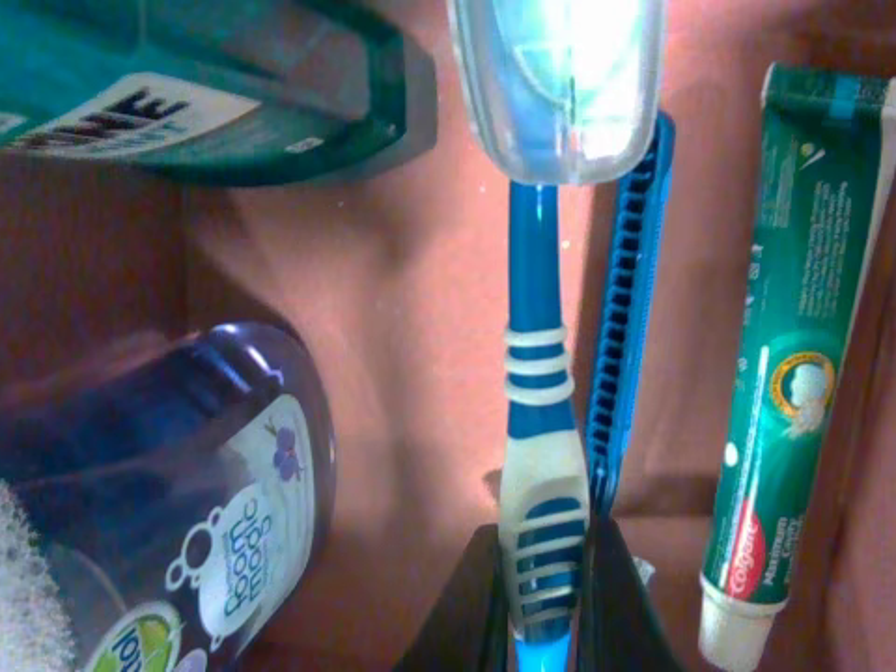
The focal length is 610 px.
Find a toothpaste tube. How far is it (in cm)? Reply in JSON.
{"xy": [835, 114], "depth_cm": 13.0}
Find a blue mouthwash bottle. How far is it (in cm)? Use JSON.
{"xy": [221, 92], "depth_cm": 8.0}
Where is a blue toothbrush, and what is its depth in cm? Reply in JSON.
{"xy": [546, 484], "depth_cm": 9.1}
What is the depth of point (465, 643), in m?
0.06
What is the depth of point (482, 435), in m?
0.17
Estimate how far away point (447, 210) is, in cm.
16.1
